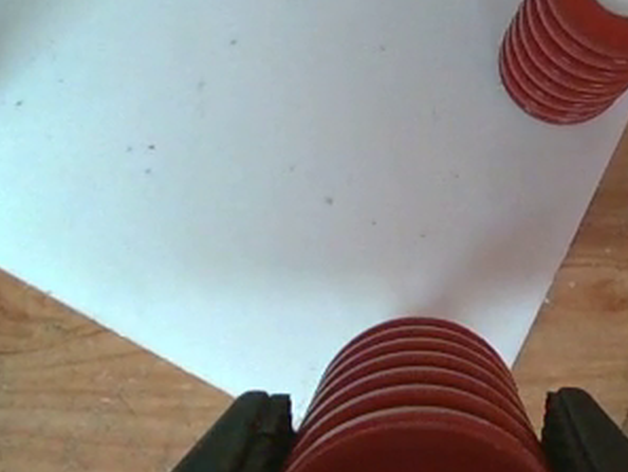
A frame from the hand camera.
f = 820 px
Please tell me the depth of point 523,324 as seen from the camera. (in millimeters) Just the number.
180
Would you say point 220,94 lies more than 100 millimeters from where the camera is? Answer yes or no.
yes
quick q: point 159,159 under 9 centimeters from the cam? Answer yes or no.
no
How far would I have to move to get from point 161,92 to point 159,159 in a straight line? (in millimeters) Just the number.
16
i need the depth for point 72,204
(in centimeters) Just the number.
19.1
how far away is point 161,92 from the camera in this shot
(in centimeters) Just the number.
19.1
